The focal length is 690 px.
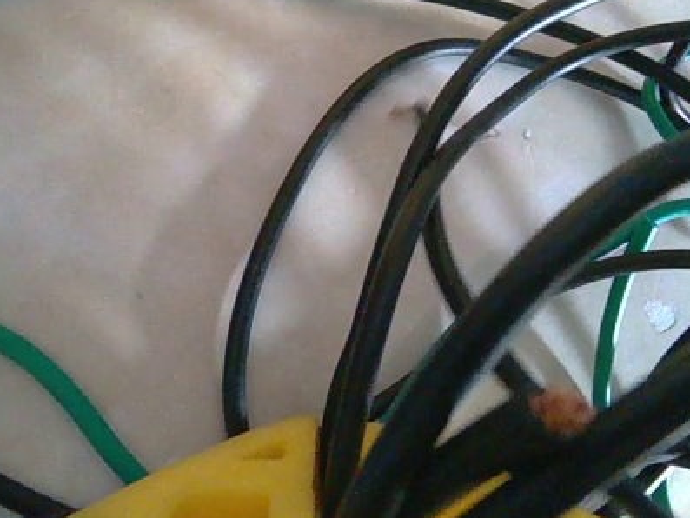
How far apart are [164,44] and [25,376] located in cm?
5.2

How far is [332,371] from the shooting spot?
0.351ft

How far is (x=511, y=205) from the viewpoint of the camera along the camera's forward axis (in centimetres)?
12.6

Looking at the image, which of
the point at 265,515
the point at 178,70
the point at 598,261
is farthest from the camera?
the point at 598,261

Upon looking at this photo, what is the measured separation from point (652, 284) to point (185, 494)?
0.103 m

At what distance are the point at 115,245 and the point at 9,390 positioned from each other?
2.3 centimetres

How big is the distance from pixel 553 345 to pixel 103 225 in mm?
80

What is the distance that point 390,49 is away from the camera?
0.392 ft

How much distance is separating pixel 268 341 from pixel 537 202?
2.29 inches

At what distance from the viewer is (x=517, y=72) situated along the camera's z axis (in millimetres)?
130

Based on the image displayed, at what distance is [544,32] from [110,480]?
0.364 ft

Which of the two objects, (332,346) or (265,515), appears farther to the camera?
(332,346)

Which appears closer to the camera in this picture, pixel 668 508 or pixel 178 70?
pixel 178 70

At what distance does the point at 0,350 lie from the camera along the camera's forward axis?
0.287 ft

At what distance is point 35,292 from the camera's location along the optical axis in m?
0.091

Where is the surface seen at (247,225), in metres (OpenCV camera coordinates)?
(-0.015, -0.005, 0.104)

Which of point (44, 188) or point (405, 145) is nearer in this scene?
point (44, 188)

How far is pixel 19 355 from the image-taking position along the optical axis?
0.289 ft

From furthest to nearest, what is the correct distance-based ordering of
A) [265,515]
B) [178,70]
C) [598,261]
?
[598,261], [178,70], [265,515]

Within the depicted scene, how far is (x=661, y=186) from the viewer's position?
0.049 m

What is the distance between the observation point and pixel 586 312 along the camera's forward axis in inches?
5.09

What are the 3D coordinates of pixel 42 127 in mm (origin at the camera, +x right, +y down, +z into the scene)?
(-43, -18, 94)

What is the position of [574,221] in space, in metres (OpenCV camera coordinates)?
(0.017, -0.003, 0.050)
